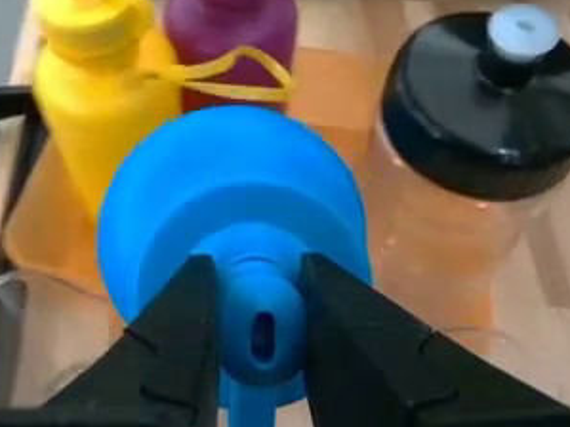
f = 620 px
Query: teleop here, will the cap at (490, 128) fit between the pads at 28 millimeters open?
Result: No.
